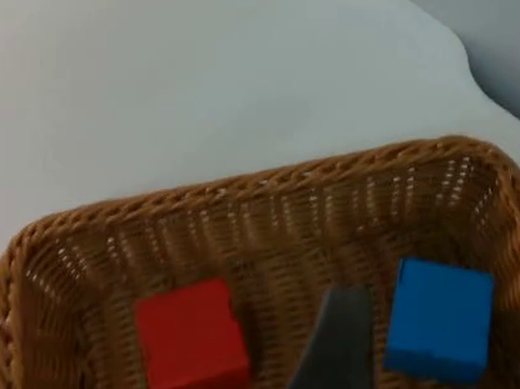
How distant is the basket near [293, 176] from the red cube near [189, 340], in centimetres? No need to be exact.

10

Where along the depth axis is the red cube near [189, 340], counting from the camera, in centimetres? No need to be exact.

39

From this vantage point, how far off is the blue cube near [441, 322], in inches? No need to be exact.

15

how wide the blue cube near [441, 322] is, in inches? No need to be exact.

2

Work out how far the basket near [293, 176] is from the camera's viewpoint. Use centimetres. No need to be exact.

43

